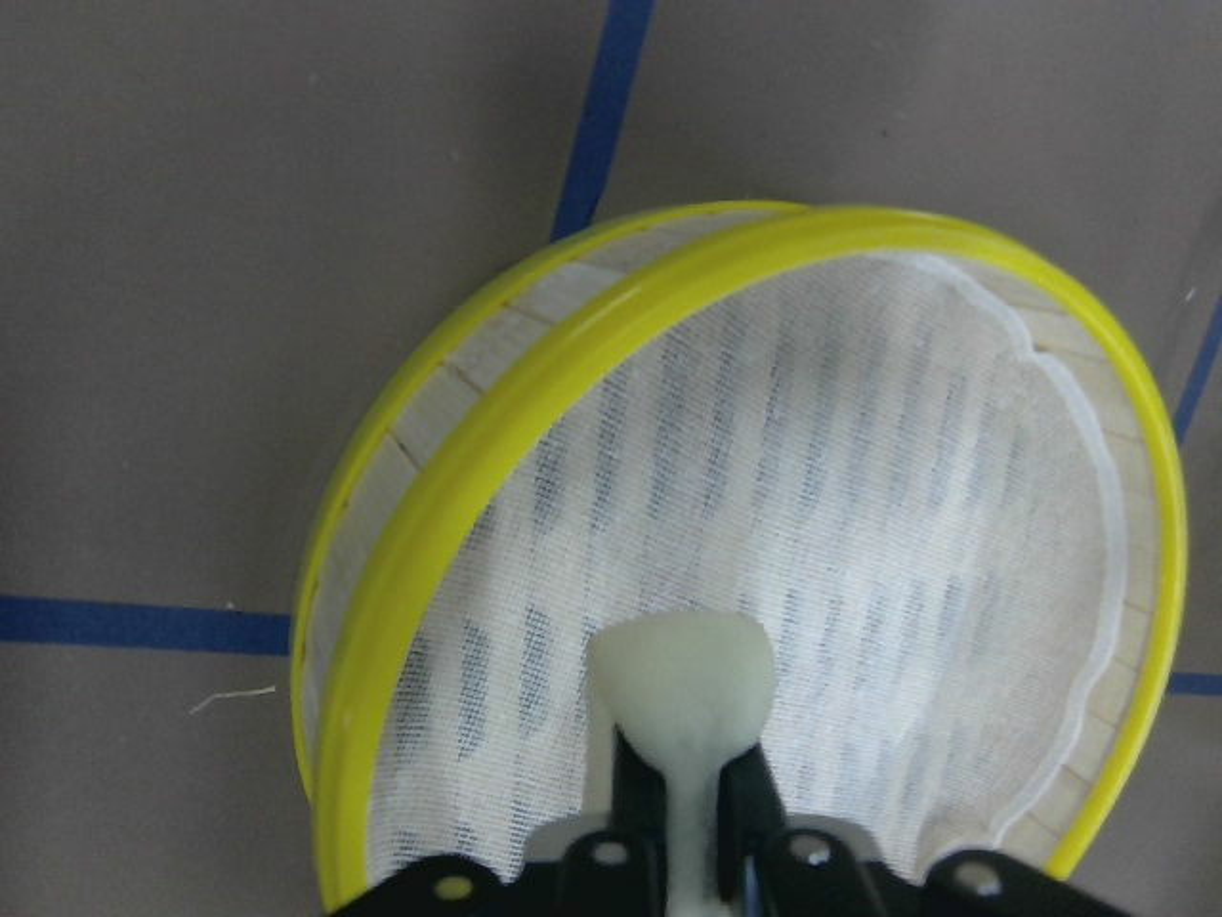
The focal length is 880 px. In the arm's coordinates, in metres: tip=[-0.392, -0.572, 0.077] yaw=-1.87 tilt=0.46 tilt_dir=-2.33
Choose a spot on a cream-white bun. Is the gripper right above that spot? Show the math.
Cream-white bun: pixel (682, 692)
Spot straight below the gripper: (574, 643)
Gap right in the image ≈ -0.007 m (measured parallel to the ground, though from here the point appears right of the landing spot)
Gap up in the image ≈ 0.027 m (measured parallel to the ground, though from here the point appears below the landing spot)
Image right, in the arm's axes = (cos(yaw), sin(yaw)) = (cos(-1.87), sin(-1.87)) = (-0.295, -0.956)
Image up, in the arm's axes = (-sin(yaw), cos(yaw)) = (0.956, -0.295)
Move = gap right * image right + gap up * image up = -0.007 * (-0.295, -0.956) + 0.027 * (0.956, -0.295) = (0.028, -0.001) m
Goal = tip + move = (-0.392, -0.572) + (0.028, -0.001) = (-0.364, -0.573) m
Distance to move = sqrt(0.028^2 + (-0.001)^2) = 0.028 m
Lined up (within 0.02 m)? 0.028 >= 0.02, so no
